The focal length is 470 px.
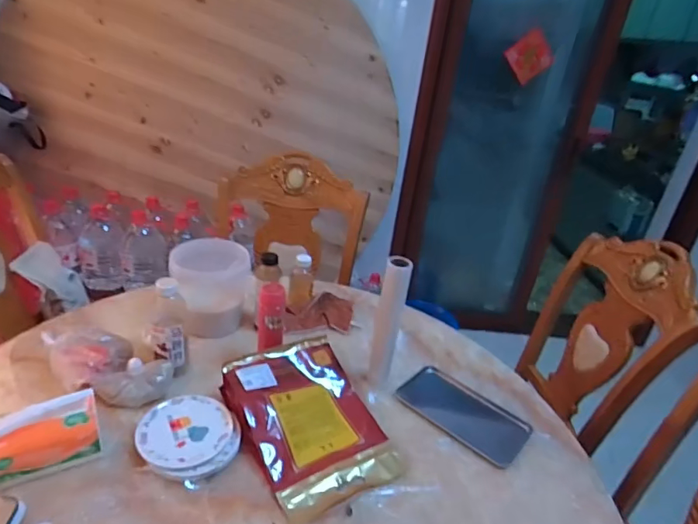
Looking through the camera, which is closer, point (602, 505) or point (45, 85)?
point (602, 505)

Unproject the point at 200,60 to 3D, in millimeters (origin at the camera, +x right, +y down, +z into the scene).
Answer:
(-582, -789, 1844)

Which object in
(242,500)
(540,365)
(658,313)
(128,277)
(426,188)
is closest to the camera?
(242,500)

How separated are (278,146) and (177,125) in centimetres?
42.2

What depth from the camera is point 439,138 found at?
2066 millimetres

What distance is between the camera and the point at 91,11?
1731 mm

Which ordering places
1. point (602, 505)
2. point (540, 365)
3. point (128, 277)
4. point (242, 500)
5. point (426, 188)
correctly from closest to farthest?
point (242, 500)
point (602, 505)
point (540, 365)
point (128, 277)
point (426, 188)

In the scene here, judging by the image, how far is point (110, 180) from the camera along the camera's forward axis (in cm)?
203.2

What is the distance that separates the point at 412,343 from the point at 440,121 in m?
1.19

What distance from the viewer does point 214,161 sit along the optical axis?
80.31 inches

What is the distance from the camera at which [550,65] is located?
199.4 centimetres

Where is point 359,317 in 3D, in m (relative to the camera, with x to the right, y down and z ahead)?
(0.028, 0.147, 1.244)

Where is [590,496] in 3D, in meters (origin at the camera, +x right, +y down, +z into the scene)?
(0.431, 0.419, 0.840)

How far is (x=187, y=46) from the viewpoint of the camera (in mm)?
1818

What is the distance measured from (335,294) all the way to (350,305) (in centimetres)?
10.3

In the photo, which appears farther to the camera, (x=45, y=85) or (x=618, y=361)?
(x=45, y=85)

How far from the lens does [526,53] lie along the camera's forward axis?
1.85 m

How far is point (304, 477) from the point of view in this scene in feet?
2.61

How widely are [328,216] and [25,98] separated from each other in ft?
4.20

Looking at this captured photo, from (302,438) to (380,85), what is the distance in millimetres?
1506

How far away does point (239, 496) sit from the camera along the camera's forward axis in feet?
2.48

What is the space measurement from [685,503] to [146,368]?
3.645 feet

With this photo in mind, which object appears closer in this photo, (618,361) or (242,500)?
(242,500)
